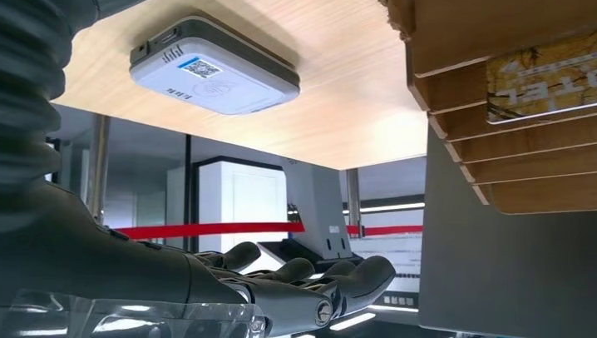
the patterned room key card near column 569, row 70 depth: 0.12 m
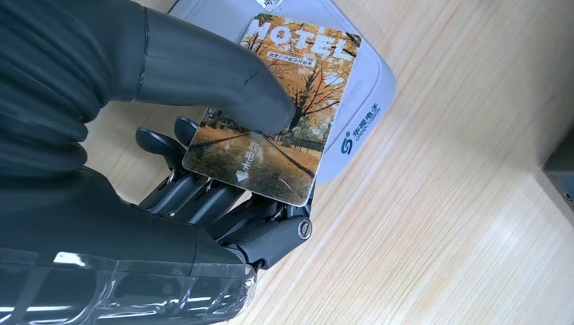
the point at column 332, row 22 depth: 0.20 m
